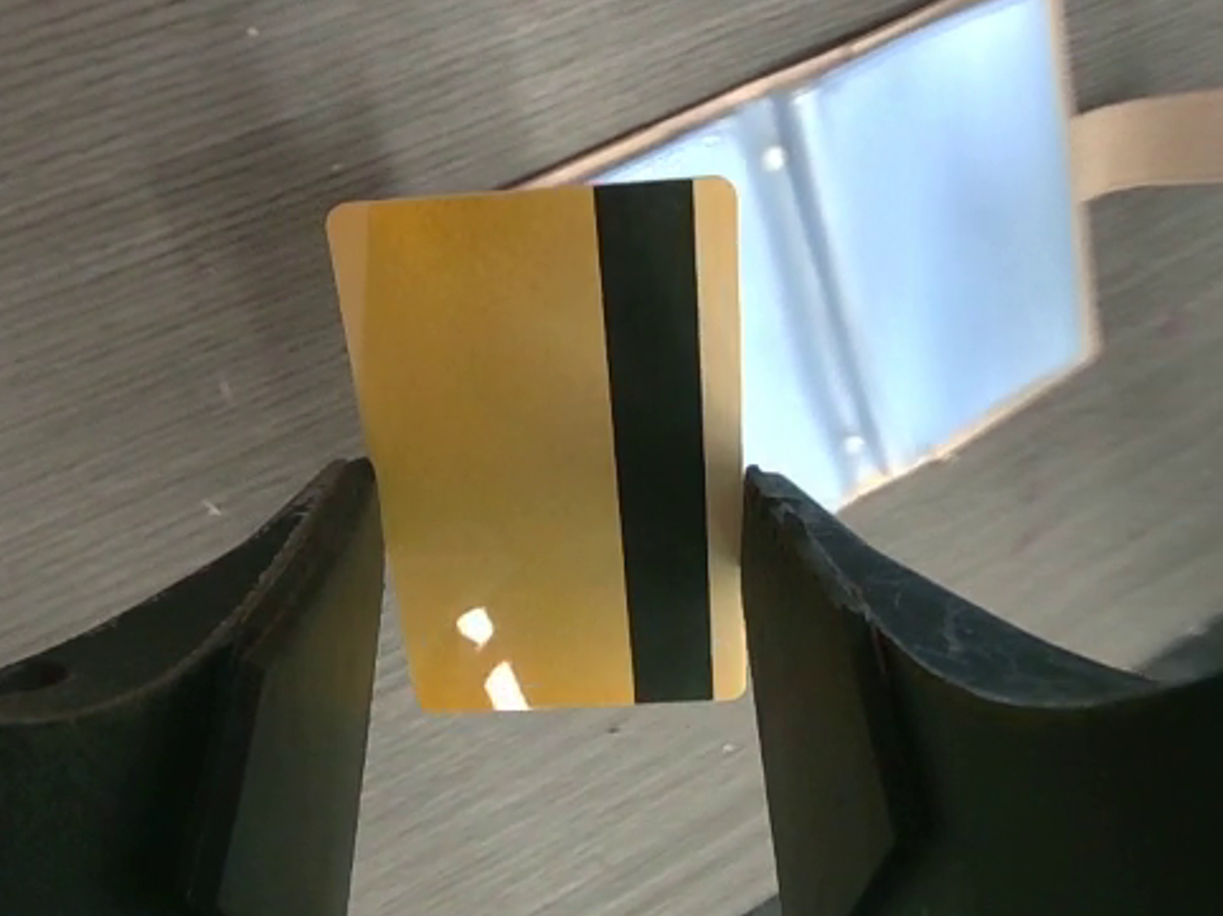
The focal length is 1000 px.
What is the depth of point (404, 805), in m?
0.218
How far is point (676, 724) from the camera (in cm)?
24.2
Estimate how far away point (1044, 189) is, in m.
0.230
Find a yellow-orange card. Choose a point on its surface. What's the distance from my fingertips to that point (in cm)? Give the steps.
Where the fingertips would meet: pixel (563, 490), depth ≈ 14.9 cm
Yellow-orange card: pixel (546, 336), depth ≈ 13.4 cm
Ahead = object depth - fingertip depth = 13.4 - 14.9 = -1.5 cm
Right of the fingertips ≈ -0.2 cm
Down from the fingertips ≈ -2.3 cm
Total distance = √(ahead² + right² + down²) = √((-1.5)² + (-0.2)² + (-2.3)²) = 2.8 cm
